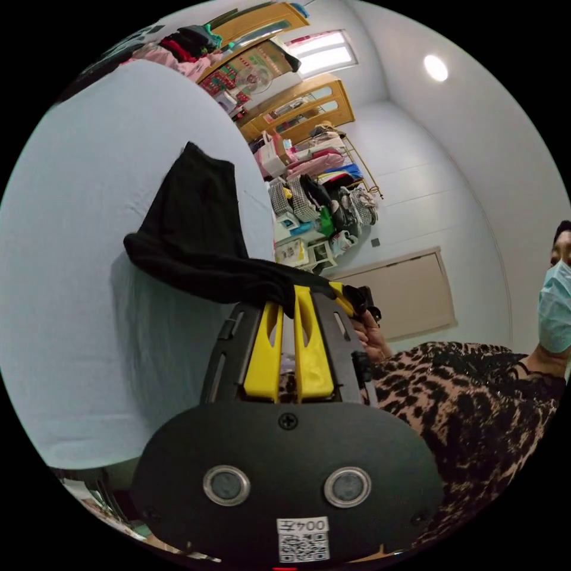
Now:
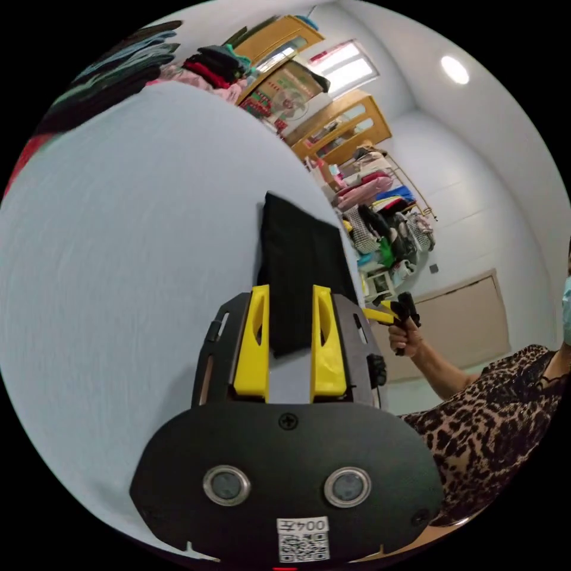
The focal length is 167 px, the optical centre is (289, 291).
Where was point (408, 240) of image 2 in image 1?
[349, 212]
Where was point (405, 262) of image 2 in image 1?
[345, 232]
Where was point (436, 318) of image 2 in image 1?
[376, 289]
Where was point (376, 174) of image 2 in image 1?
[327, 150]
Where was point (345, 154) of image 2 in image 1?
[303, 132]
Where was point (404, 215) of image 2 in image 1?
[349, 190]
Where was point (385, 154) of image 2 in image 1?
[342, 136]
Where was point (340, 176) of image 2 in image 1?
[292, 150]
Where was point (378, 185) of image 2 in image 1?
[328, 162]
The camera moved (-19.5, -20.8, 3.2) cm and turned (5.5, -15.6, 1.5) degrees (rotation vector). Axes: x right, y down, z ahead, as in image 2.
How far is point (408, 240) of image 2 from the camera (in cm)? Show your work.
Match in image 1: (349, 212)
Lens distortion: too large to triangulate
Depth by eye ≈ 149.5 cm
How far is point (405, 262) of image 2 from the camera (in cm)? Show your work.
Match in image 1: (345, 232)
Lens distortion: too large to triangulate
Depth by eye ≈ 159.3 cm
